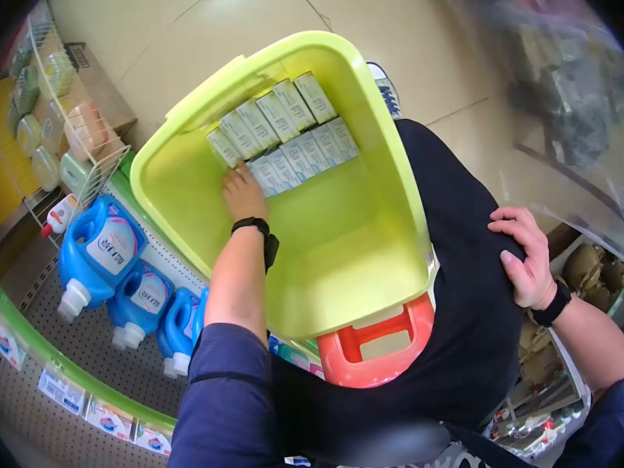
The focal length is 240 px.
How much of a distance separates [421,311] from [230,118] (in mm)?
561

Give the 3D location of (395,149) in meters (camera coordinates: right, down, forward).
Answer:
(0.107, -0.110, 0.284)

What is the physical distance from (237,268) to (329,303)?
30.9cm

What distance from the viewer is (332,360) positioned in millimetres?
477

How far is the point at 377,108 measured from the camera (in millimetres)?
255

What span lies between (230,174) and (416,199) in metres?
0.383

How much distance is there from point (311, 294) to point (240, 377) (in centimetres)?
41.6

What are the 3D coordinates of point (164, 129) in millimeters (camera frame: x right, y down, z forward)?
(-192, -138, 248)

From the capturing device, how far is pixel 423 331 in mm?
448

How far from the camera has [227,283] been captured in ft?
0.925

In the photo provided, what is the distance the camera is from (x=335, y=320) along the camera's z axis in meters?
0.516

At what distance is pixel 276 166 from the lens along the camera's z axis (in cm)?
50.4

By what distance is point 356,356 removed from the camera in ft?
2.394

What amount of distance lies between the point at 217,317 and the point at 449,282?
30.4 cm

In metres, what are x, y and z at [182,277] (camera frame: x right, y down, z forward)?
(-0.350, 0.115, 0.573)

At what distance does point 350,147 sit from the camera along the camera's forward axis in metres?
0.487

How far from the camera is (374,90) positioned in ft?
0.793
